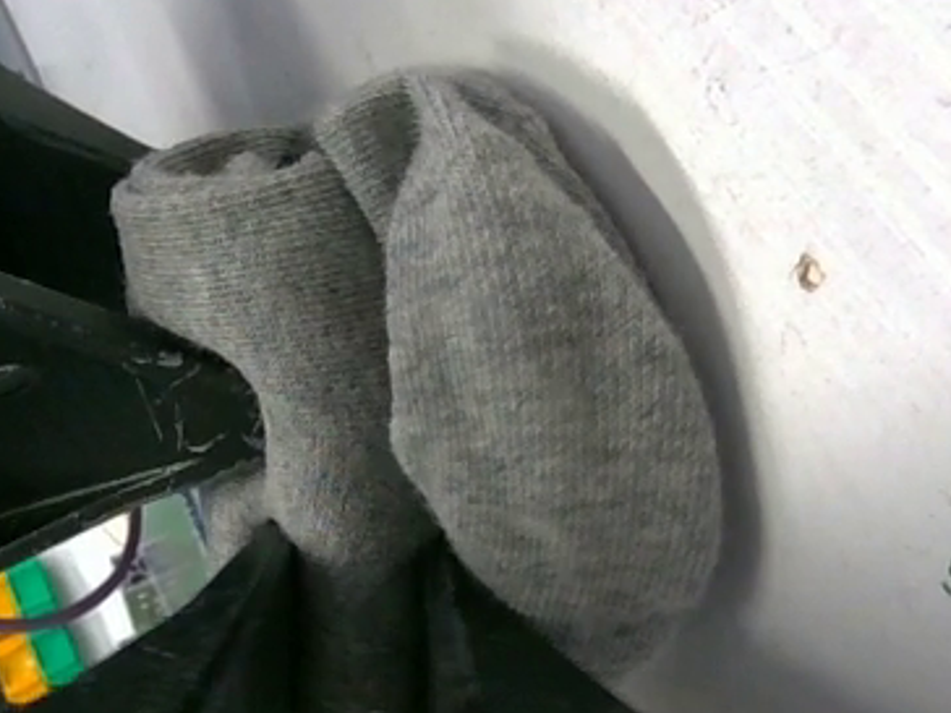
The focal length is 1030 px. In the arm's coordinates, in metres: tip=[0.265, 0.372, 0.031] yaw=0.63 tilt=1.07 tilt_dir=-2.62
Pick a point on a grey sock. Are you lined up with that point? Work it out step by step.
Grey sock: at (453, 343)
Spot straight below the gripper: (470, 498)
Gap right in the image ≈ 0.019 m
Gap up in the image ≈ 0.051 m
Image right, in the arm's axes = (cos(yaw), sin(yaw)) = (cos(0.63), sin(0.63)) = (0.808, 0.589)
Image up, in the arm's axes = (-sin(yaw), cos(yaw)) = (-0.589, 0.808)
Move = gap right × image right + gap up × image up = 0.019 × (0.808, 0.589) + 0.051 × (-0.589, 0.808) = (-0.015, 0.052) m
Goal = tip + move = (0.265, 0.372) + (-0.015, 0.052) = (0.250, 0.424) m
Distance to move = √((-0.015)² + 0.052²) = 0.054 m
Lined up (within 0.02 m)? 0.054 ≥ 0.02, so no
